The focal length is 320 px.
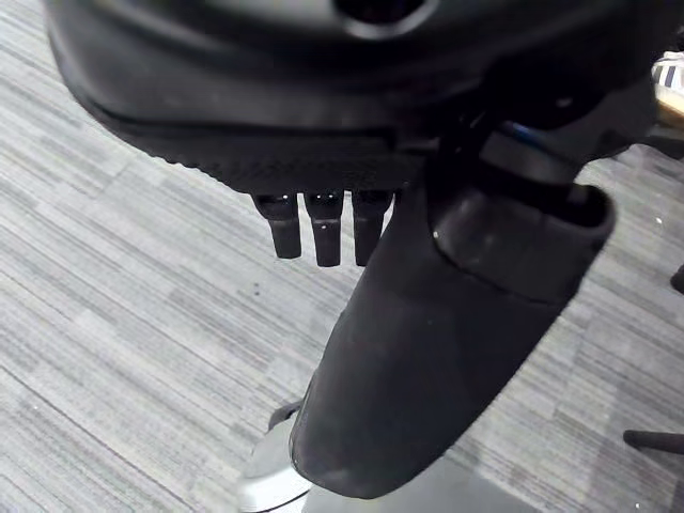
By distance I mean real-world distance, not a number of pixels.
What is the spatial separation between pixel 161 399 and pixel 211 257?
27.4 cm

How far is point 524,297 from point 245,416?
2.006 feet

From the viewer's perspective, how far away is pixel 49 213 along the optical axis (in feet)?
2.224

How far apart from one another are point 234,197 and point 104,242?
27.3cm

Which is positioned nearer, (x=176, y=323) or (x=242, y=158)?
(x=242, y=158)

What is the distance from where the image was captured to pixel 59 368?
1.894 feet

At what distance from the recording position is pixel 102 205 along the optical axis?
0.690m

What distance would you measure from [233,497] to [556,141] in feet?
2.170

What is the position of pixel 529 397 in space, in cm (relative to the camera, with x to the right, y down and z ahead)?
(32.3, 24.0, 60.7)

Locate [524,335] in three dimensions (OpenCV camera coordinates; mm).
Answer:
(35, 14, 68)

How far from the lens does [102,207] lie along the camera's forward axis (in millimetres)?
689

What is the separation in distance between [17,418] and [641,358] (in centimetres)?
116.7

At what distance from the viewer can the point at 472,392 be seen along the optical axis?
79mm

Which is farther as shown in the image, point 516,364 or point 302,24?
point 516,364

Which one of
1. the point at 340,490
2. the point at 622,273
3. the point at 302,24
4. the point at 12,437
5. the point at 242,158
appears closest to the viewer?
the point at 302,24

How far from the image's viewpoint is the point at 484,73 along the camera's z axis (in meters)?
0.049

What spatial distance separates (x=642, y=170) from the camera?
78.3cm

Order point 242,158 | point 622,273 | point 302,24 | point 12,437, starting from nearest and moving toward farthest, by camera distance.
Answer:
1. point 302,24
2. point 242,158
3. point 12,437
4. point 622,273

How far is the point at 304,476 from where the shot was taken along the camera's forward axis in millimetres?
126

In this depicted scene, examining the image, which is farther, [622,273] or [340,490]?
[622,273]

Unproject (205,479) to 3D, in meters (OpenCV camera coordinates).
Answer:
(-0.251, 0.348, 0.536)

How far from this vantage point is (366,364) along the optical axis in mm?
85

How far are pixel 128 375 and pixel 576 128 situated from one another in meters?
0.722
